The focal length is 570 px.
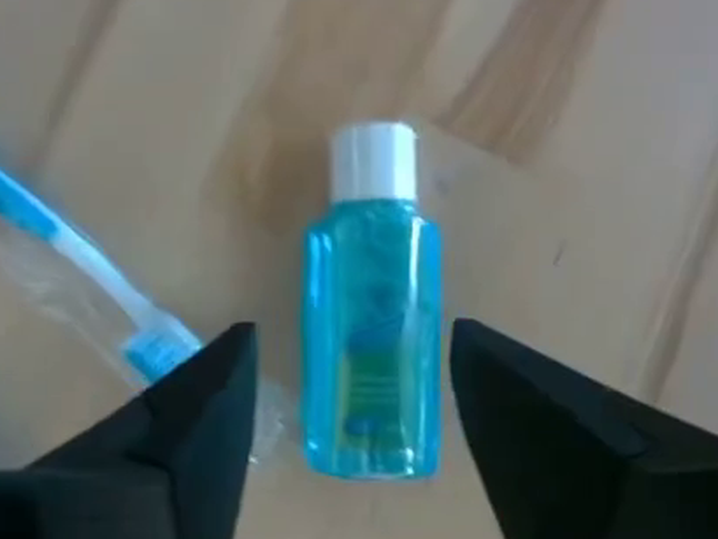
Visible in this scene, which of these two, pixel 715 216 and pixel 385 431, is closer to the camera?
pixel 385 431

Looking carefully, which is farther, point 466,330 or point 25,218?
point 25,218

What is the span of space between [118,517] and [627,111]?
0.179 m

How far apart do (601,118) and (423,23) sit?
2.36 inches

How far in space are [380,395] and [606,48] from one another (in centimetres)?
12.6

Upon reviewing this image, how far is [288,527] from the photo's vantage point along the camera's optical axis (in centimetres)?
16.2

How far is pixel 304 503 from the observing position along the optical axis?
16.3 cm

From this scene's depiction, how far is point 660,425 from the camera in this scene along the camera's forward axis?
0.234ft

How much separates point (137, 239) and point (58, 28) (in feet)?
0.212

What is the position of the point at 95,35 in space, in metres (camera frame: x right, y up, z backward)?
(-0.075, 0.067, -0.156)

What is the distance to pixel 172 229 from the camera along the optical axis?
0.158 m

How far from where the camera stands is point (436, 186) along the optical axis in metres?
0.168

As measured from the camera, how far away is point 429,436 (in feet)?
0.441

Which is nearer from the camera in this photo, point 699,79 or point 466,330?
point 466,330

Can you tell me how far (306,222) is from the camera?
0.535 ft

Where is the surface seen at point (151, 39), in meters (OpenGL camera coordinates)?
(-0.059, 0.066, -0.158)

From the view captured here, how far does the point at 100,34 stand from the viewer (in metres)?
0.156

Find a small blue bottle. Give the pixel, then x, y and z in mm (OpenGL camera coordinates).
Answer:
(366,337), at (1, -15, -131)
